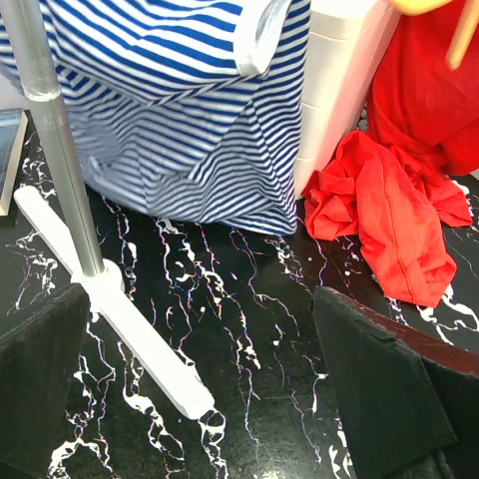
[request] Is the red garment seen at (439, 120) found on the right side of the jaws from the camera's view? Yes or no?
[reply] yes
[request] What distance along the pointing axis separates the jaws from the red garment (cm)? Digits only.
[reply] 31.8
